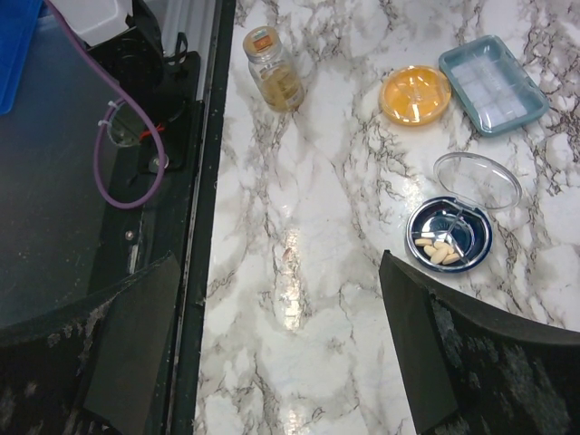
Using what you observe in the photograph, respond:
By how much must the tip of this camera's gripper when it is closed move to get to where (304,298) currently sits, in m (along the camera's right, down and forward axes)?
(0.019, 0.060, 0.210)

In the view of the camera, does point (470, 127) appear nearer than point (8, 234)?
Yes

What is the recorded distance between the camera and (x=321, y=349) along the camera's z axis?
33.7cm

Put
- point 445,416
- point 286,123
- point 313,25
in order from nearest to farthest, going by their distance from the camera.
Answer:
point 445,416 < point 286,123 < point 313,25

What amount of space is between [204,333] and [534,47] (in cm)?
47.5

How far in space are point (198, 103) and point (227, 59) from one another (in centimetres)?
8.4

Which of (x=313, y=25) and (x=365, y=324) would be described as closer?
(x=365, y=324)

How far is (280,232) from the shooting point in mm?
392

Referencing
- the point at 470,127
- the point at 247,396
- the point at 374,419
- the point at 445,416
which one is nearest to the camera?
the point at 445,416

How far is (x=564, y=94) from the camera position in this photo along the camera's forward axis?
1.180 ft

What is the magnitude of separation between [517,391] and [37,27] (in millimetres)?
907

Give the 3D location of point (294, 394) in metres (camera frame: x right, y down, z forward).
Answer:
(0.002, 0.163, 0.329)

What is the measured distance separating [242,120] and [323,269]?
227 millimetres

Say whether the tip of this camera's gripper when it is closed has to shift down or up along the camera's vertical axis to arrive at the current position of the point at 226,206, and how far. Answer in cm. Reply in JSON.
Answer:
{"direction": "up", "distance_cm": 3.5}

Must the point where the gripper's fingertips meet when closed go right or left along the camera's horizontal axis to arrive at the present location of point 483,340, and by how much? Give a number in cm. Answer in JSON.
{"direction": "right", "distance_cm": 4.4}

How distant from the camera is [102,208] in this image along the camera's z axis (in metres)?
0.471

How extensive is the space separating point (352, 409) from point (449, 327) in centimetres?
26.7

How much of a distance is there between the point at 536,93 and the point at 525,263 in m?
0.170

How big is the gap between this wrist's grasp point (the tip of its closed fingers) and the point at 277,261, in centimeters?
23.3

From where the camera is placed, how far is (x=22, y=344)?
65mm

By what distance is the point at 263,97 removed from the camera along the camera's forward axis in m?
0.439

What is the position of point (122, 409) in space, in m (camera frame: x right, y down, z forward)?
(-0.048, 0.054, 0.101)

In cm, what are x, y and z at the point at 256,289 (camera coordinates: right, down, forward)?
(-3.7, 7.4, 37.5)

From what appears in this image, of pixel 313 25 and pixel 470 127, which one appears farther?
pixel 313 25

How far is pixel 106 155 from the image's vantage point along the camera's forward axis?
505 mm

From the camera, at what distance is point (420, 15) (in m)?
0.445

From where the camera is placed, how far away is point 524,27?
15.71 inches
